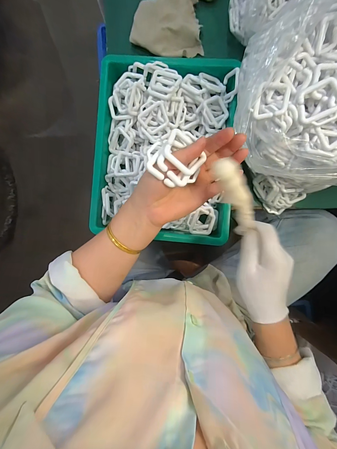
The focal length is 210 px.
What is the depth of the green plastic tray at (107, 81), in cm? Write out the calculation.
Opposite edges: (166, 58), (167, 241)
Physical span ≈ 36.5 cm
Span in the image = √((167 − 166)² + (241 − 58)²) = 183 px
Depth = focal length × physical span ÷ span in the image = 210 × 36.5 ÷ 183 = 41.9 cm
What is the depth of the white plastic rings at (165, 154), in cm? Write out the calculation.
Opposite edges: (193, 135), (158, 180)
Physical span ≈ 7.0 cm
Span in the image = √((193 − 158)² + (180 − 135)²) = 57 px
Depth = focal length × physical span ÷ span in the image = 210 × 7.0 ÷ 57 = 25.8 cm
